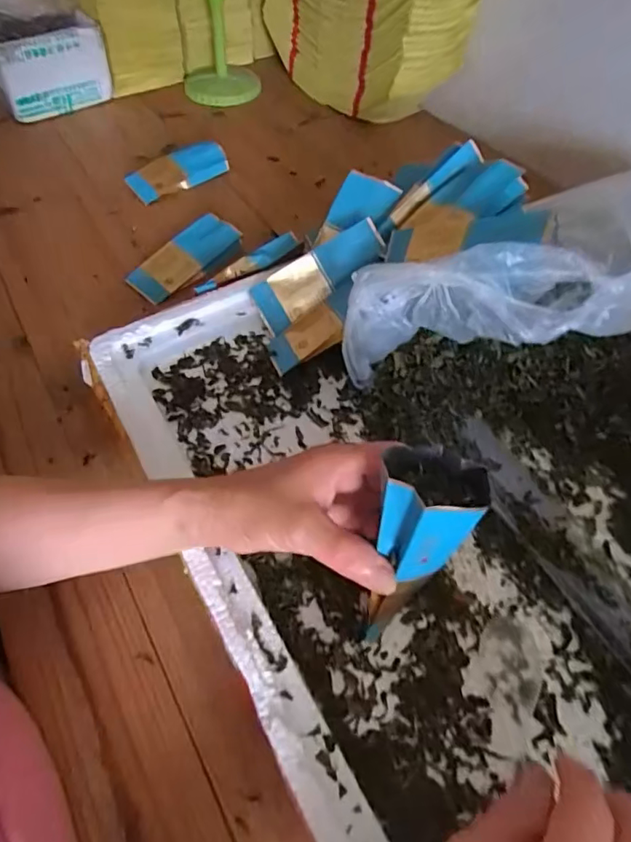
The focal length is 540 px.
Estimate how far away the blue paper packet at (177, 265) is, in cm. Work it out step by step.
Endpoints: (139, 295), (233, 225)
True span ≈ 12.7 cm
Apparent span = √((233 − 139)² + (295 − 225)²) = 117 px
Distance from the camera = focal length × true span / apparent span = 540 × 12.7 / 117 = 58.6 cm
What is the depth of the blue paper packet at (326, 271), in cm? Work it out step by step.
Endpoints: (259, 315), (381, 234)
True span ≈ 13.4 cm
Apparent span = √((381 − 259)² + (315 − 234)²) = 146 px
Distance from the camera = focal length × true span / apparent span = 540 × 13.4 / 146 = 49.6 cm
